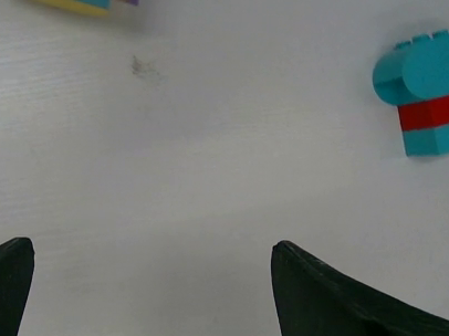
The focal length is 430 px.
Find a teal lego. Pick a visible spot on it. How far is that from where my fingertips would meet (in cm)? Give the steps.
Where the fingertips would meet: pixel (148, 248), depth ≈ 14.9 cm
Teal lego: pixel (426, 67), depth ≈ 28.0 cm
Ahead = object depth - fingertip depth = 28.0 - 14.9 = 13.1 cm
Right of the fingertips ≈ 17.7 cm
Down from the fingertips ≈ -10.3 cm
Distance = √(ahead² + right² + down²) = √(13.1² + 17.7² + (-10.3)²) = 24.3 cm
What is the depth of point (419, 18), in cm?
30.9
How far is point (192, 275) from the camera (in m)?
0.295
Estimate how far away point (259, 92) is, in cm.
29.3
